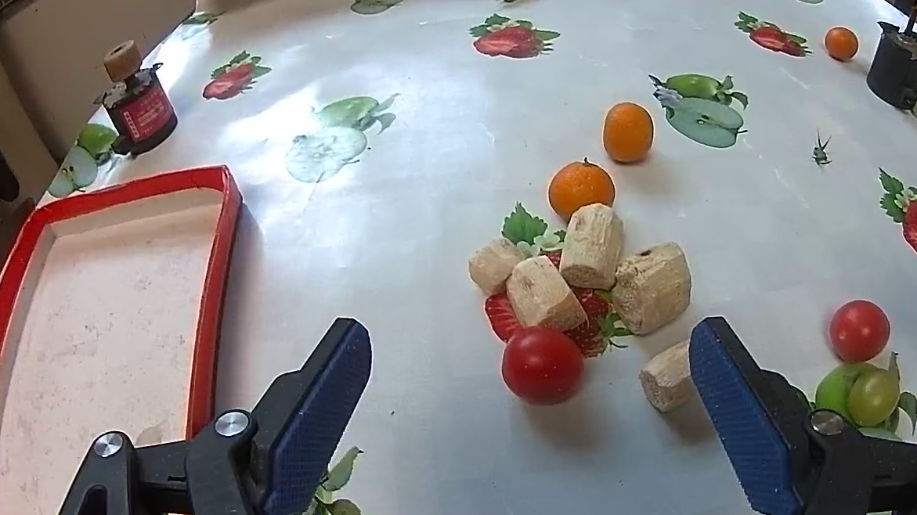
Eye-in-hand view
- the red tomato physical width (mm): 33
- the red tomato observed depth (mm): 176
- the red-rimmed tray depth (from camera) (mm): 228
